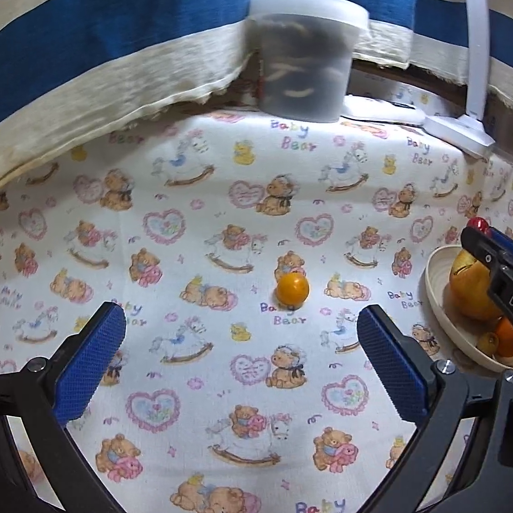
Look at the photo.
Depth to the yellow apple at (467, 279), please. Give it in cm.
18.9 centimeters

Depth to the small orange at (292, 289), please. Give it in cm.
22.8 centimeters

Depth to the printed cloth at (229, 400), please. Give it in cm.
16.0 centimeters

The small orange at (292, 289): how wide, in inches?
1.1 inches

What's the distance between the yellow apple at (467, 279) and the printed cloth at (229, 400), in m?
0.227 meters

